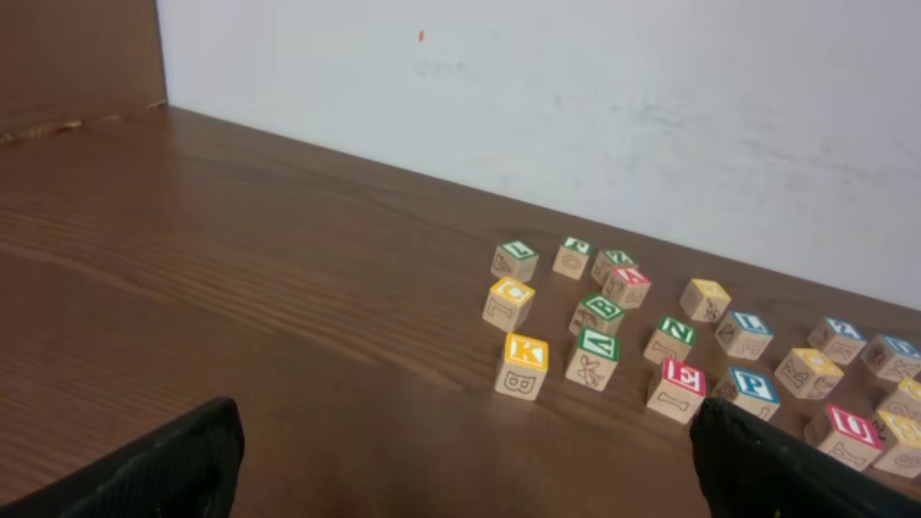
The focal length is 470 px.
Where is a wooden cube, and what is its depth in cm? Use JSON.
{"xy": [677, 390], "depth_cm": 32.8}
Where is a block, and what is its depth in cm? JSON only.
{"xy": [808, 373], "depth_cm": 37.8}
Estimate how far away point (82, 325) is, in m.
0.302
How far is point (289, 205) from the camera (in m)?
0.488
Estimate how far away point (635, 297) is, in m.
0.443
